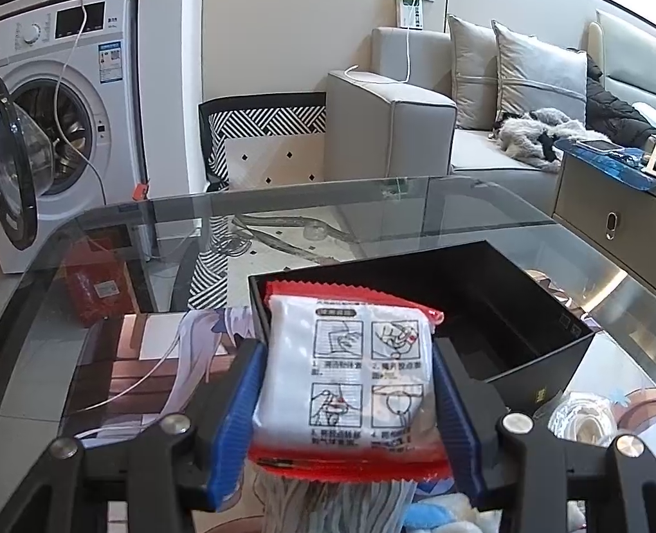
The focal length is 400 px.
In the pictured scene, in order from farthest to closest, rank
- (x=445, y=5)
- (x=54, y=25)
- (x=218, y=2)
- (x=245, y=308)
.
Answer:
1. (x=445, y=5)
2. (x=218, y=2)
3. (x=54, y=25)
4. (x=245, y=308)

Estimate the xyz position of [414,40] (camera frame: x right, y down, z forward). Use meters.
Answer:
(0.338, -0.900, 1.360)

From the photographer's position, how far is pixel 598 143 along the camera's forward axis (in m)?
0.79

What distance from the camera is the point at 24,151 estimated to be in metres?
0.64

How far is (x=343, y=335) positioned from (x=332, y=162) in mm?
1472

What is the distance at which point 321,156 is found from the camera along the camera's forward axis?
1.68 m

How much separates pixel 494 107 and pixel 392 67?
432 mm

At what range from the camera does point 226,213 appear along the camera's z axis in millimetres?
511

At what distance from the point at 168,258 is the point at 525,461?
39.3 cm

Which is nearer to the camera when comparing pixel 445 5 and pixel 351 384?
pixel 351 384

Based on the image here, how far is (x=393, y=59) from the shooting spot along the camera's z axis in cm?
138.8

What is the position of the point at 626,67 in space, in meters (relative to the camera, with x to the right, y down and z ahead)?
(1.639, -1.080, 1.505)

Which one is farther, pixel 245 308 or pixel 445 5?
pixel 445 5

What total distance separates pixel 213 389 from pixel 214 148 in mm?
1605

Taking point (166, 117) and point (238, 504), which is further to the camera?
point (166, 117)

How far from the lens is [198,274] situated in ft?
1.23

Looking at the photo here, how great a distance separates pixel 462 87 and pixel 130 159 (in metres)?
1.21

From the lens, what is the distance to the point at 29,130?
693mm

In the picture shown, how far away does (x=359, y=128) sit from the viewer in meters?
1.14

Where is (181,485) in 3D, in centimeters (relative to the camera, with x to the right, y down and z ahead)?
(-2.9, 4.3, 6.5)

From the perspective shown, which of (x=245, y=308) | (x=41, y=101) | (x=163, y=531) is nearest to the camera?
(x=163, y=531)

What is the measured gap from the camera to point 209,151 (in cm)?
151.3

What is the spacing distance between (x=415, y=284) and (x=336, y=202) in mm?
301
